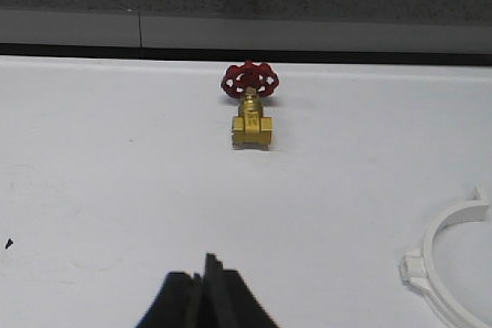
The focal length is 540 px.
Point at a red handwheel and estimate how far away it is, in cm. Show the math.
Position in the image: (259, 76)
Edges: (221, 80), (277, 77)
Apparent size = √((277 - 221)² + (80 - 77)²) = 56 px
Real size ≈ 5.0 cm
Distance = focal length · real size / apparent size = 540 · 5.0 / 56 = 48.2 cm
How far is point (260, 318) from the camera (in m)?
0.10
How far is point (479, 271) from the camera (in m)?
0.40
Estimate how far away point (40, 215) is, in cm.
42.4
